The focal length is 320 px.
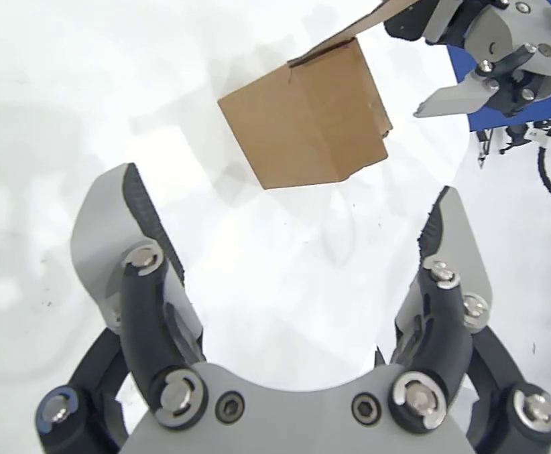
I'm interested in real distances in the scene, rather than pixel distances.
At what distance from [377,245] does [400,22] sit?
233 mm

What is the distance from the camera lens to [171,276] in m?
0.088

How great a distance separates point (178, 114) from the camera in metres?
0.216

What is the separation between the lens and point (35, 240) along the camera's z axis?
6.75 inches

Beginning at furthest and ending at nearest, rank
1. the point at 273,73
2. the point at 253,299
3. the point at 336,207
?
the point at 336,207 > the point at 253,299 > the point at 273,73

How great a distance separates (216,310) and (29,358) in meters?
0.109

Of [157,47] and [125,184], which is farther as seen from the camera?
[157,47]

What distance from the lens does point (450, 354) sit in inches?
2.66

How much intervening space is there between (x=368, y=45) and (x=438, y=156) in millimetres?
218

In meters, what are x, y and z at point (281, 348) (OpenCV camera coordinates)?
(0.005, 0.102, 0.285)

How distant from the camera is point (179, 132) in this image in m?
0.217

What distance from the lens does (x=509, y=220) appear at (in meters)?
3.271

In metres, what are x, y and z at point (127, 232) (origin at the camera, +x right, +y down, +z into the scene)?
(-0.039, 0.001, 0.088)

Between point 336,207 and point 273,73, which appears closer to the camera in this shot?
point 273,73

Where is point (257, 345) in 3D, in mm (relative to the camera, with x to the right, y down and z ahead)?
(-14, 94, 269)

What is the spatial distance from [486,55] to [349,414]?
0.844 feet

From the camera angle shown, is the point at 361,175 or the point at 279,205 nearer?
the point at 279,205

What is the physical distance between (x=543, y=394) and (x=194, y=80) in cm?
23.9

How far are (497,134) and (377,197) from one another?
3.538 m

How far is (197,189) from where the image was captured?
0.228 meters

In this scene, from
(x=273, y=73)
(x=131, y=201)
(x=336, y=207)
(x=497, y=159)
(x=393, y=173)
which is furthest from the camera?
(x=497, y=159)

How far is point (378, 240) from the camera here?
0.374 m

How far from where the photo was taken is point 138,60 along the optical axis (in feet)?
0.642
